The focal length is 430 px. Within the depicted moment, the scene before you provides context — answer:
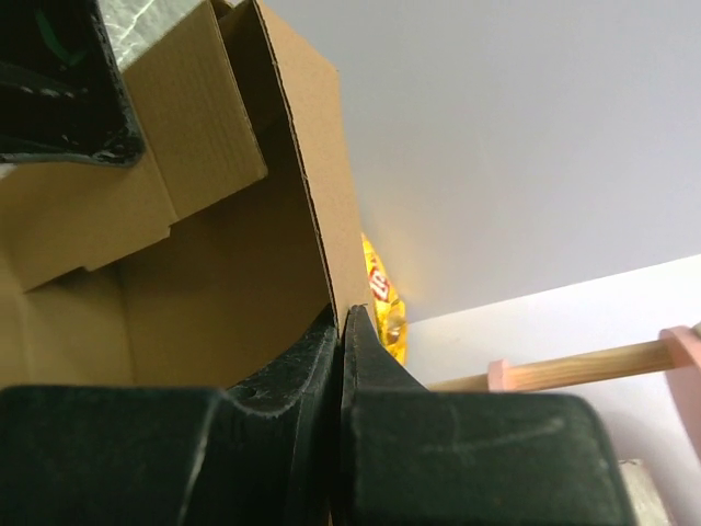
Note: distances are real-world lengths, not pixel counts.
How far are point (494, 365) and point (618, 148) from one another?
13.53 inches

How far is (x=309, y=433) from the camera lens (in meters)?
0.063

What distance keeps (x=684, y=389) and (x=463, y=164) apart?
14.32 inches

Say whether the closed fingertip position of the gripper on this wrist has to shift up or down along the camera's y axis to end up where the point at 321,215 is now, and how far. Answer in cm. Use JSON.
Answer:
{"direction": "up", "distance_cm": 3.3}

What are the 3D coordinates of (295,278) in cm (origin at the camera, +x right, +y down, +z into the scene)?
(-2.8, 0.8, 19.2)

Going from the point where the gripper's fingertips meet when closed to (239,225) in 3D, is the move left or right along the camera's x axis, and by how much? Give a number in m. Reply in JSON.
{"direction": "left", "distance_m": 0.051}

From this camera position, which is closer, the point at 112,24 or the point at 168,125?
the point at 168,125

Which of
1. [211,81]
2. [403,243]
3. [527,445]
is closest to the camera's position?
[527,445]

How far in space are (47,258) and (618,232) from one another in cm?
70.2

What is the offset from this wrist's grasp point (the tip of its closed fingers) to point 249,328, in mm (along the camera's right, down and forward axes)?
(-47, 14, 57)

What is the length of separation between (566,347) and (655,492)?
0.716 ft

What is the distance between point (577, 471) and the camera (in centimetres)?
3.0

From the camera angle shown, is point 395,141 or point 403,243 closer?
point 395,141

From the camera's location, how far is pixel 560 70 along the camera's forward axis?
0.508m

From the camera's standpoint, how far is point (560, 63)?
19.76 inches

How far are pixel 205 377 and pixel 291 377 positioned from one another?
0.505 ft

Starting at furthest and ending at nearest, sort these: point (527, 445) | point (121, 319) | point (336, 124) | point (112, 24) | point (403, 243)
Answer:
point (403, 243)
point (112, 24)
point (121, 319)
point (336, 124)
point (527, 445)

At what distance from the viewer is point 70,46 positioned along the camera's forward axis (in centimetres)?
11.8

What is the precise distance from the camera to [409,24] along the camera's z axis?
19.37 inches

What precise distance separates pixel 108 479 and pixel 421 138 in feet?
1.943

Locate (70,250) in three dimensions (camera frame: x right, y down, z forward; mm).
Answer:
(-133, -5, 197)

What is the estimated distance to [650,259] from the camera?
0.670 m

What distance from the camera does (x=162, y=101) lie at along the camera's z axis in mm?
151

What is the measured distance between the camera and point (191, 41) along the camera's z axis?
141mm

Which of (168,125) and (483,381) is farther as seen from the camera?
(483,381)

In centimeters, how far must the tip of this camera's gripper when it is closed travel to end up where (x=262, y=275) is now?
6.6

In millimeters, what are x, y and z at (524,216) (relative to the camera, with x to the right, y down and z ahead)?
(249, -67, 647)
